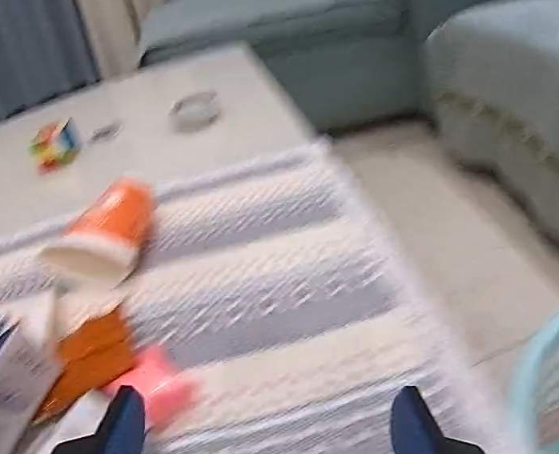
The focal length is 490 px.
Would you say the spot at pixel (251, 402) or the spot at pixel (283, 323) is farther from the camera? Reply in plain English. The spot at pixel (283, 323), I'd say.
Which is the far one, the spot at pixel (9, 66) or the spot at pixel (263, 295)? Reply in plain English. That would be the spot at pixel (9, 66).
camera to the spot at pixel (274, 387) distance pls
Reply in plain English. Depth: 29.4 cm.
